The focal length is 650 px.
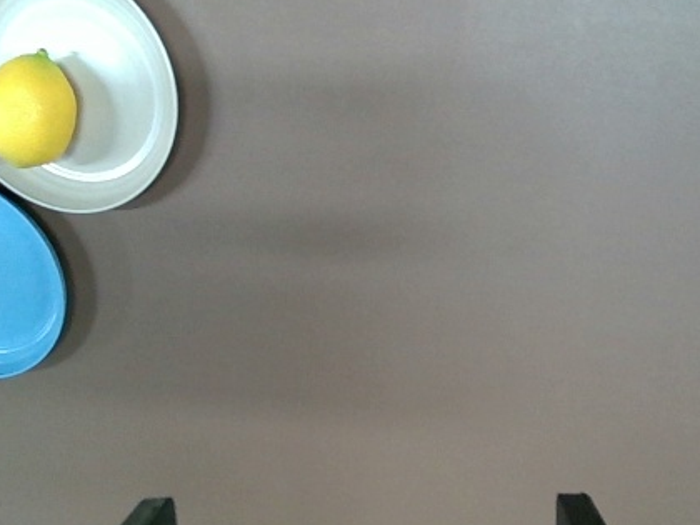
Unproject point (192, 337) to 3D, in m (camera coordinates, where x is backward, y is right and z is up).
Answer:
(-0.624, -0.147, -0.071)

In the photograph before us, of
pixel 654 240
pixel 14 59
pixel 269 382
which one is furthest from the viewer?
pixel 269 382

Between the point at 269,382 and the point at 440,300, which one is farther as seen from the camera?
the point at 269,382

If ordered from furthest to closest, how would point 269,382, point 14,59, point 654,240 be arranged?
point 269,382 > point 14,59 > point 654,240

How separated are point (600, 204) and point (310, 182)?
237 mm

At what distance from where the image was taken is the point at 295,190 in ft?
1.81

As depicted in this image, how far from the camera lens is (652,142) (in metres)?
0.47

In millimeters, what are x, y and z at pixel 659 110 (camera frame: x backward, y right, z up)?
(-465, 232, 114)

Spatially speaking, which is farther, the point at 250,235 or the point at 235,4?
the point at 250,235

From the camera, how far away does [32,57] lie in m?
0.54

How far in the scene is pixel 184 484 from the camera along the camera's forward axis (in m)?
0.68

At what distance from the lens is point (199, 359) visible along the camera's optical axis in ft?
2.06

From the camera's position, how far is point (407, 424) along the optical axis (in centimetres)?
60.1

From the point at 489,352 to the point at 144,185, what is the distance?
1.079 ft

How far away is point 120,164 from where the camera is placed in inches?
22.55

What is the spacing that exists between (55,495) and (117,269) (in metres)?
0.29

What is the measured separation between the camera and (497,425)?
1.906ft

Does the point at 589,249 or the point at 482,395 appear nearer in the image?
the point at 589,249

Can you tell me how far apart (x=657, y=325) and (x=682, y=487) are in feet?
0.54

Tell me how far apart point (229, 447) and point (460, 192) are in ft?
1.14

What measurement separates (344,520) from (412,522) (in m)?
0.07

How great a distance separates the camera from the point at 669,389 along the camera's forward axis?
533 millimetres

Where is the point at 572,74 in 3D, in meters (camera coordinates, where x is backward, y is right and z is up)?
(-0.471, 0.167, 0.142)
